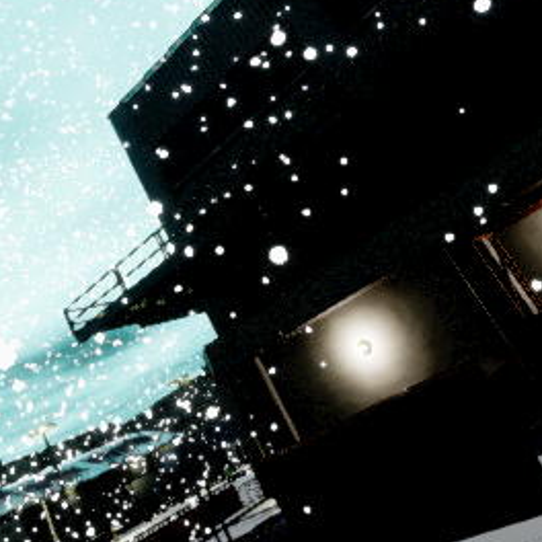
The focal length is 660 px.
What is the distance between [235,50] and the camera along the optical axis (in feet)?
68.5

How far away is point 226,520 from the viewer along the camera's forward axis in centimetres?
2947

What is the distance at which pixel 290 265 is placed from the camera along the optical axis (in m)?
20.8

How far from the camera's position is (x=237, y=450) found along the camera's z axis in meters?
73.2

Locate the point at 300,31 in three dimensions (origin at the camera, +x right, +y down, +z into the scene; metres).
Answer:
(0.82, -7.31, 19.33)

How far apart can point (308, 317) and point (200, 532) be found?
536 inches

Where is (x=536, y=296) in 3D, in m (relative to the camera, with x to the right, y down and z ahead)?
(6.08, 0.37, 17.19)

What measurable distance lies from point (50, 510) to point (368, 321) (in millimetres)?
57597

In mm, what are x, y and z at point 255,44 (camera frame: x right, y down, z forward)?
(-561, -7385, 20437)

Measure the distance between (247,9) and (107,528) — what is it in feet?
186

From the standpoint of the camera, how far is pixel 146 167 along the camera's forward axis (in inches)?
916

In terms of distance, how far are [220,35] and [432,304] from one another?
35.0 ft

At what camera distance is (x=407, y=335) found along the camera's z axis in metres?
19.2

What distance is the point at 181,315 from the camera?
26.0 metres

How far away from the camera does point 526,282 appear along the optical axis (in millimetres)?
17259

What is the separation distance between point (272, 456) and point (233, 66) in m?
13.7

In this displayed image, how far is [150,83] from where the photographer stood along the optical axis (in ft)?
75.3

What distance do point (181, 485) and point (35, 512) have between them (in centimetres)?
1828
